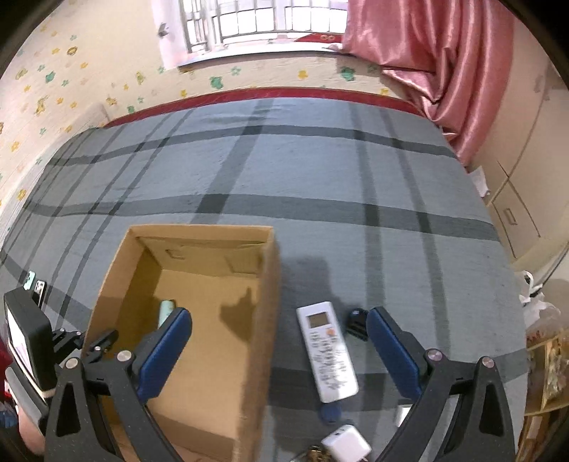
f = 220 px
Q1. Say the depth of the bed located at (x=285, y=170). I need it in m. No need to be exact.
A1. About 0.46 metres

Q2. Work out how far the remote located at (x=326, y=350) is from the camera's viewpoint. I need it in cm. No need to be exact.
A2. About 25 centimetres

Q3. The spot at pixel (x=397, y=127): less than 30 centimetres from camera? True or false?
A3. False

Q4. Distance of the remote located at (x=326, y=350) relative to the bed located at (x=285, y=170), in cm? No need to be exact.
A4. About 37 centimetres

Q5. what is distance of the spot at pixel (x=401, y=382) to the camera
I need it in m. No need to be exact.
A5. About 0.07 metres

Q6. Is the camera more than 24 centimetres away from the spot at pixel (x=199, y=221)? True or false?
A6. True

